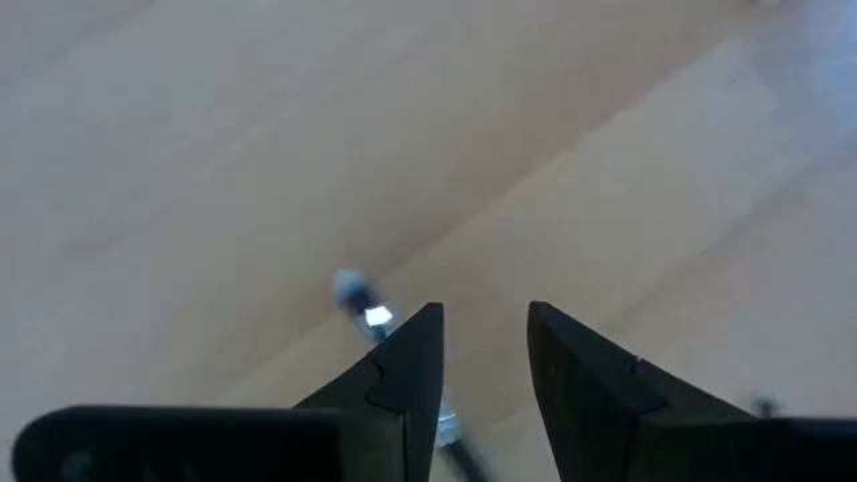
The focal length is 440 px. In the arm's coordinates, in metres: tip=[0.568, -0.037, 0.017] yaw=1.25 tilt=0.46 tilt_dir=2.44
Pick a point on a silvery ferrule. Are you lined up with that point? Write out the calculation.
Silvery ferrule: at (379, 316)
Where the gripper would land: (463, 317)
Gap right in the picture ≈ -0.022 m
Gap up in the picture ≈ 0.001 m
Picture right, in the arm's axes = (cos(yaw), sin(yaw)) = (cos(1.25), sin(1.25)) = (0.315, 0.949)
Picture up, in the arm's axes = (-sin(yaw), cos(yaw)) = (-0.949, 0.315)
Move = gap right · picture right + gap up · picture up = -0.022 · (0.315, 0.949) + 0.001 · (-0.949, 0.315) = (-0.008, -0.021) m
Goal = tip + move = (0.568, -0.037) + (-0.008, -0.021) = (0.560, -0.058) m
Distance to move = √((-0.008)² + (-0.021)²) = 0.022 m
Lined up (within 0.02 m)? 0.022 ≥ 0.02, so no
